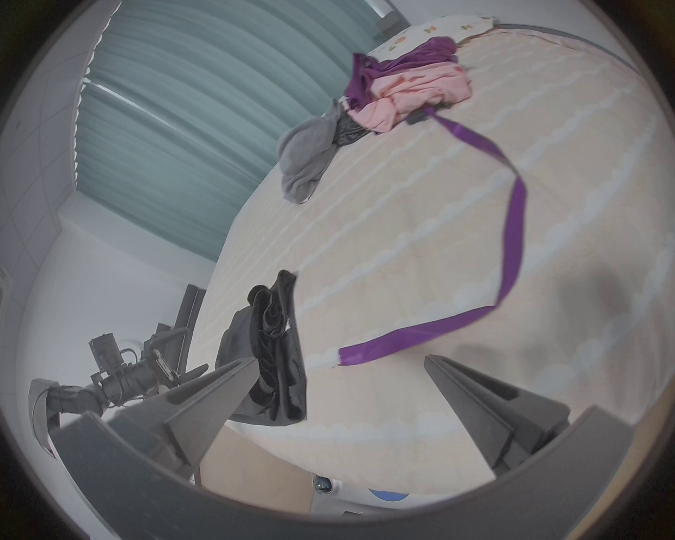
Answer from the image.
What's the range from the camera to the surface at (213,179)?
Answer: 148.6 cm
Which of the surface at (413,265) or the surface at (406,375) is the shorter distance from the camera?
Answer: the surface at (406,375)
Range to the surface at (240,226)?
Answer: 100.5 cm
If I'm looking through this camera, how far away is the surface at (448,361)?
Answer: 7.4 cm
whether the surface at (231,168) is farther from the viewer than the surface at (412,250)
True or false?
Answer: true
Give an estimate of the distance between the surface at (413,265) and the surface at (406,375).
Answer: 9.3 cm
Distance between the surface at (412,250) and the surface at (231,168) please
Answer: 189.9 cm
